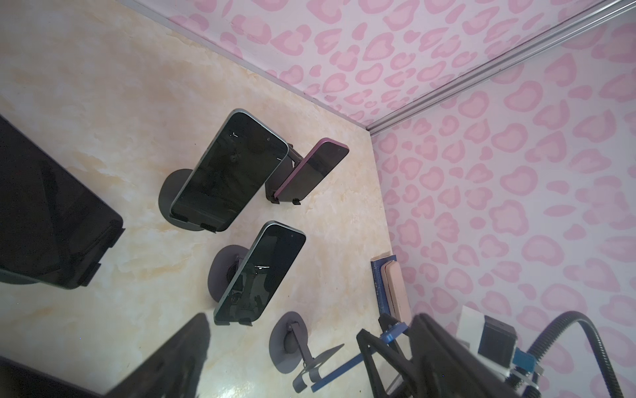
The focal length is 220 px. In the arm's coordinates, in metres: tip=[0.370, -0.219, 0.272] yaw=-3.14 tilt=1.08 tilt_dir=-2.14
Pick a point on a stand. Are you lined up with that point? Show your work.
Stand: pixel (291, 339)
Spot straight below the gripper: (149, 306)
Error right in the picture ≈ 0.215 m
Error up in the picture ≈ -0.056 m
Picture right, in the arm's axes = (cos(yaw), sin(yaw)) = (cos(-3.14), sin(-3.14)) = (-1.000, -0.002)
Picture up, in the arm's axes = (-sin(yaw), cos(yaw)) = (0.002, -1.000)
Move = error right · picture right + error up · picture up = 0.215 · (-1.000, -0.002) + (-0.056) · (0.002, -1.000) = (-0.215, 0.056) m
Goal = tip + move = (0.370, -0.219) + (-0.215, 0.056) = (0.155, -0.163) m
Distance to move = √((-0.215)² + 0.056²) = 0.222 m
Lined up (within 0.02 m)? 0.222 ≥ 0.02, so no
